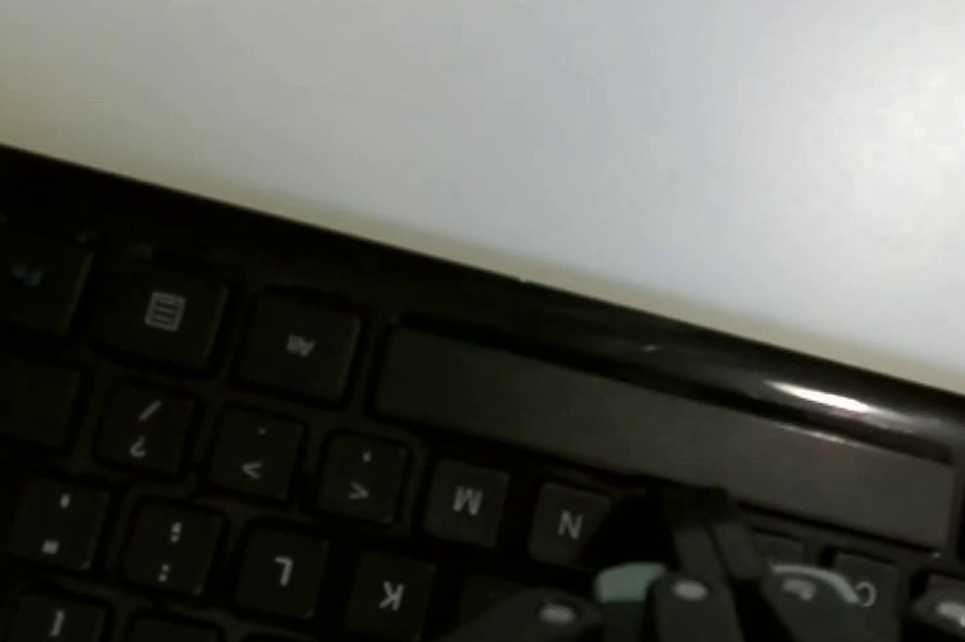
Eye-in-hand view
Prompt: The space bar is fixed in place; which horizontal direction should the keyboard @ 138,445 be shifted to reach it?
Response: Right

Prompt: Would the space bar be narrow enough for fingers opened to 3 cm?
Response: Yes

